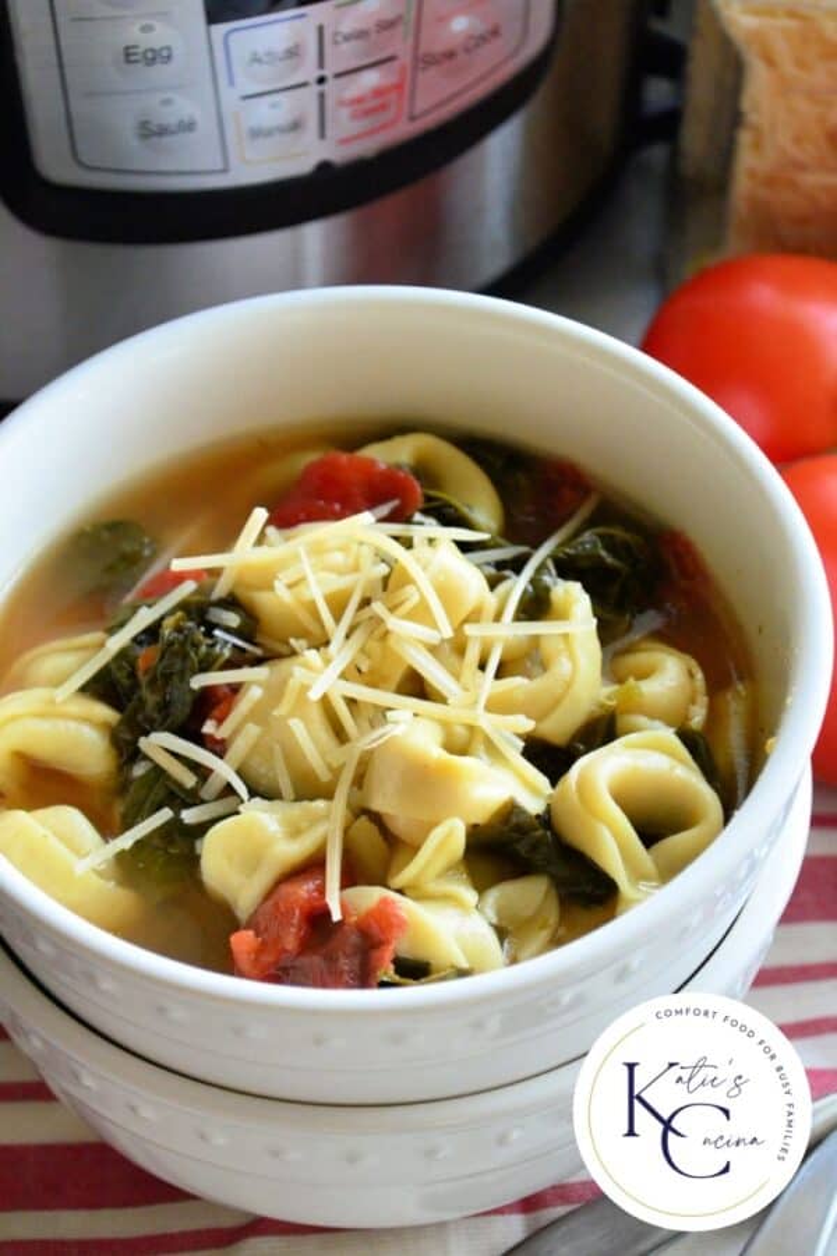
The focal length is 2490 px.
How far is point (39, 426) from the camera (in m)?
0.452
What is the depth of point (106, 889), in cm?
42.2
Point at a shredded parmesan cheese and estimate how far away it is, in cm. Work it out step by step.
Location: (433, 708)
Edges: (335, 687), (533, 727)
Span in pixels = √((533 - 335)² + (727 - 687)²) = 202 px
Real span ≈ 3.4 cm
Depth = focal length · real span / span in pixels = 2490 · 3.4 / 202 = 41.9 cm
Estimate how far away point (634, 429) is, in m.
0.471
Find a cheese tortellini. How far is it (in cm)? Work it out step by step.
Location: (440, 783)
Edges: (366, 778), (548, 791)
Span in pixels = √((548 - 366)² + (791 - 778)²) = 182 px
Real span ≈ 3.1 cm
Depth = focal length · real span / span in pixels = 2490 · 3.1 / 182 = 42.4 cm
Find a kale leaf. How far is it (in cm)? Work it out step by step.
Location: (163, 709)
Edges: (144, 877), (186, 597)
Span in pixels = √((186 - 144)² + (877 - 597)²) = 283 px
Real span ≈ 5.0 cm
Depth = focal length · real span / span in pixels = 2490 · 5.0 / 283 = 44.0 cm
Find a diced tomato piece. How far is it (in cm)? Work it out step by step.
Location: (315, 938)
Edges: (232, 937), (396, 941)
Span in pixels = √((396 - 232)² + (941 - 937)²) = 164 px
Real span ≈ 2.7 cm
Depth = focal length · real span / span in pixels = 2490 · 2.7 / 164 = 41.0 cm
